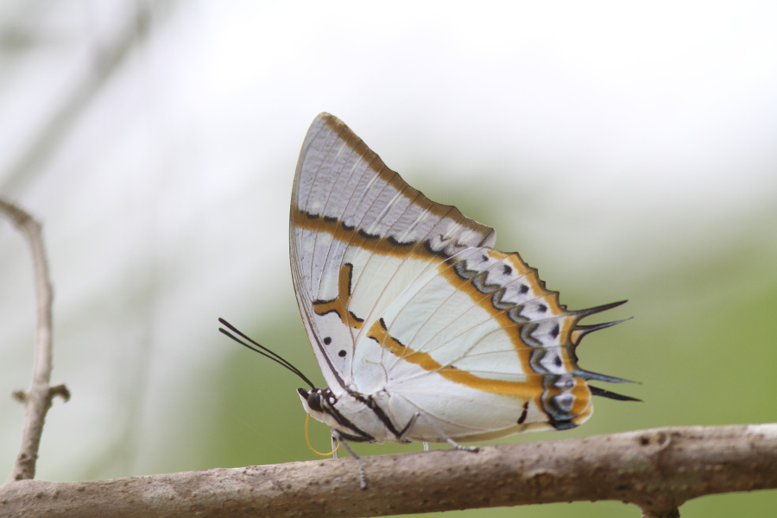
Give the depth of the butterfly at (423, 312) relative to the camera.
(a) 0.072 m
(b) 0.140 m
Answer: b
Say the depth of the surface at (439, 371).
(a) 0.215 m
(b) 0.136 m
(c) 0.338 m
(d) 0.087 m
Answer: b
What is the distance between the camera and the surface at (344, 199)?
(a) 0.142 m
(b) 0.066 m
Answer: a
Looking at this photo, what's the depth of the surface at (455, 431)?
(a) 0.012 m
(b) 0.027 m
(c) 0.131 m
(d) 0.060 m
Answer: c
depth of the surface at (431, 262)
(a) 0.067 m
(b) 0.142 m
Answer: b
